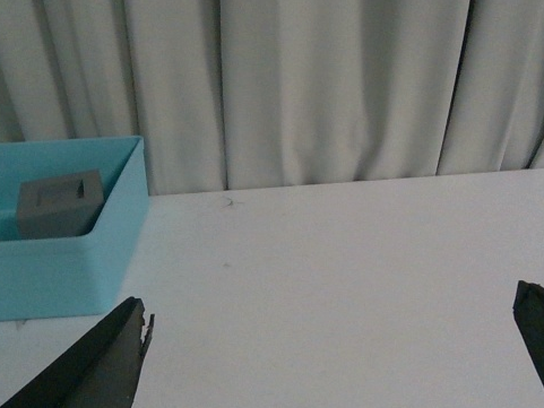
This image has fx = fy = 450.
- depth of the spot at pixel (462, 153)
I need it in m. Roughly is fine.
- 0.67 m
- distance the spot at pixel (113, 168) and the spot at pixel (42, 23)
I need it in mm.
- 195 mm
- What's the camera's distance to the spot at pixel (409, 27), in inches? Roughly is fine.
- 22 in
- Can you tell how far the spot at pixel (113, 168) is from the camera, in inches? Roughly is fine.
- 24 in
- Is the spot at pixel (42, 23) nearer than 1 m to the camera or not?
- yes
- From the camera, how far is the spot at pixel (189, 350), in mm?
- 420 mm
